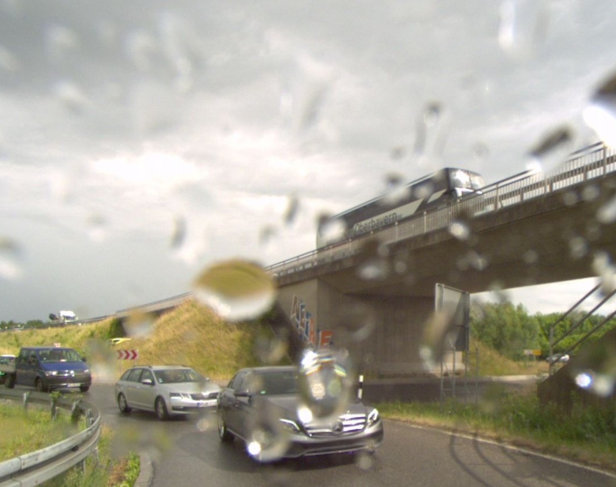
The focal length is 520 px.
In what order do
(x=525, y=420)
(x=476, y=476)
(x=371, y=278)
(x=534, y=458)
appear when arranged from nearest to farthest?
(x=476, y=476), (x=534, y=458), (x=525, y=420), (x=371, y=278)

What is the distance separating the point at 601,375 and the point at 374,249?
1740cm

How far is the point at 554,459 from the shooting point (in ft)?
23.1

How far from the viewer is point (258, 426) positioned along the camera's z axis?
7.31 meters

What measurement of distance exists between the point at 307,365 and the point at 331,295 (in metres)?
4.52

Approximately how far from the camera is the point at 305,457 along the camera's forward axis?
6.65m

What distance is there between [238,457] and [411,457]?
2.99m

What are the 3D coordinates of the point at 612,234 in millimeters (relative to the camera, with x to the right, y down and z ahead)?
(9523, -354, 15801)

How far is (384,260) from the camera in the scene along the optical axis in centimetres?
2493

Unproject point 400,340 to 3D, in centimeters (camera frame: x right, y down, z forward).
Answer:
(618, 621, 3349)

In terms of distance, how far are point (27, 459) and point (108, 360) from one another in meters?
25.6

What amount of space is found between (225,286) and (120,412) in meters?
24.0

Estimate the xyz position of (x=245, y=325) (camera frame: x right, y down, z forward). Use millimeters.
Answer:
(-3760, 5156, 33500)

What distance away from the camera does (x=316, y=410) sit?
24.1 feet

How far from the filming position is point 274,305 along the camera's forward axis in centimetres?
3324

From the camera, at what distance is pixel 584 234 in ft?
53.7

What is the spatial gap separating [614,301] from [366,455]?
5.88m

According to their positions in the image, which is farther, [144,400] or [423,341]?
[423,341]

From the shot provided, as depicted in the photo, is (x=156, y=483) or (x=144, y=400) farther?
(x=144, y=400)

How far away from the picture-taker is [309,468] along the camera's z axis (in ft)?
24.9

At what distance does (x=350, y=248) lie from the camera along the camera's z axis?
28.4m

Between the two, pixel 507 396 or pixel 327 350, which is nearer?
pixel 507 396

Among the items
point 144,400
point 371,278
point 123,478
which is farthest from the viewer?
point 371,278
